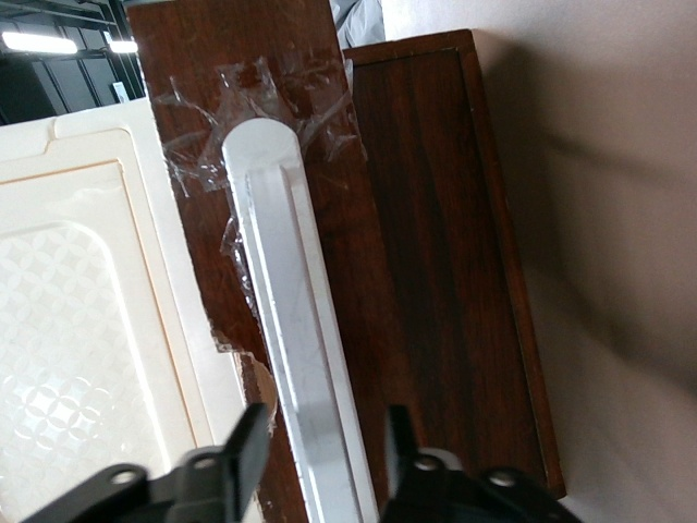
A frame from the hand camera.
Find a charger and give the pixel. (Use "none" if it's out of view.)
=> none
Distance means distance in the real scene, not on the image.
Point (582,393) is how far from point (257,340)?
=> That's roughly 0.210 m.
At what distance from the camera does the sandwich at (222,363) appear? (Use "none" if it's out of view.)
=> none
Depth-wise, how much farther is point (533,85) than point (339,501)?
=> I'd say 0.087 m.
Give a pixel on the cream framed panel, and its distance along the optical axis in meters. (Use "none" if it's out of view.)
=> (77,327), 0.278 m
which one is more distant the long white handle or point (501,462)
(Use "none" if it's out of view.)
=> I think point (501,462).
